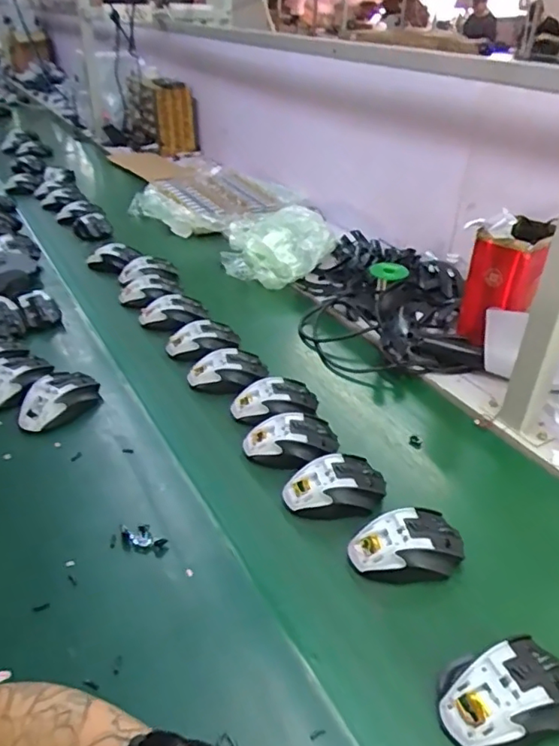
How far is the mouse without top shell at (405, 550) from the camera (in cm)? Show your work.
Edges: (346, 551), (463, 540)
True span ≈ 12.1 cm
Span in the image = √((463 − 346)² + (551 − 540)²) = 118 px
Focal length ≈ 560 px
Depth = focal length × true span / span in the image = 560 × 12.1 / 118 = 57.4 cm
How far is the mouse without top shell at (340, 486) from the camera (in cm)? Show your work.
Edges: (281, 492), (385, 481)
True span ≈ 12.1 cm
Span in the image = √((385 − 281)² + (492 − 481)²) = 105 px
Depth = focal length × true span / span in the image = 560 × 12.1 / 105 = 64.5 cm
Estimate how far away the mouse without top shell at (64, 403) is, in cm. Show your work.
Edges: (17, 424), (99, 384)
True span ≈ 12.4 cm
Span in the image = √((99 − 17)² + (424 − 384)²) = 91 px
Depth = focal length × true span / span in the image = 560 × 12.4 / 91 = 76.3 cm
